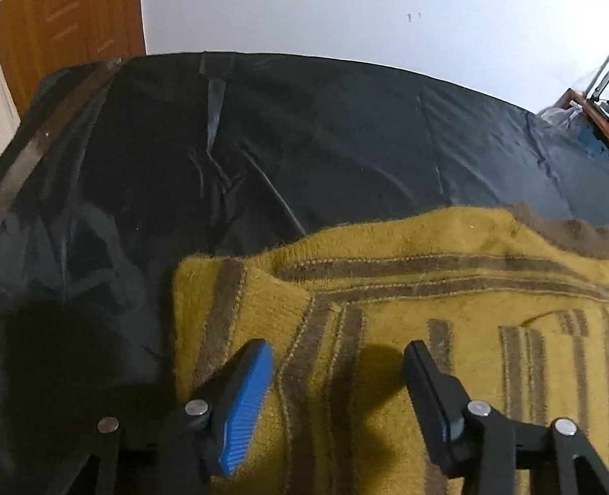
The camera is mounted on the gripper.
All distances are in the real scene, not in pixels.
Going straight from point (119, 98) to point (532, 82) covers 1.659 m.
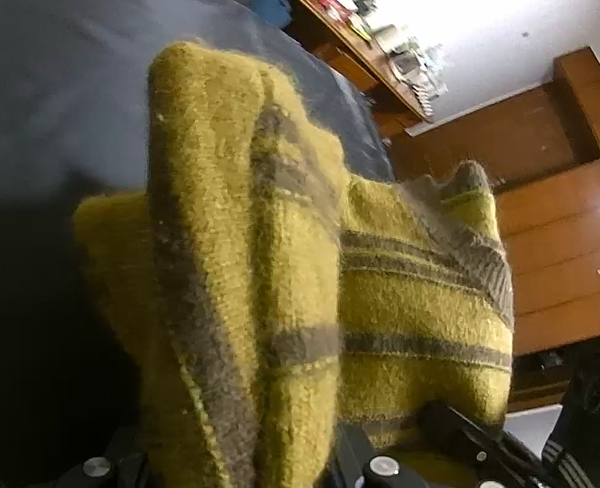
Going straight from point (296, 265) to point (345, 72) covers 1.725 m.
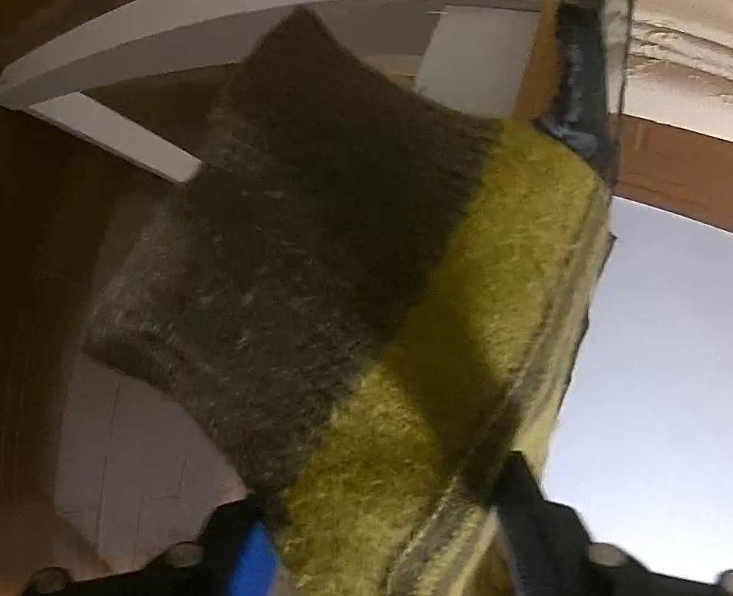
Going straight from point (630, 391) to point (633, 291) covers 0.377 m.
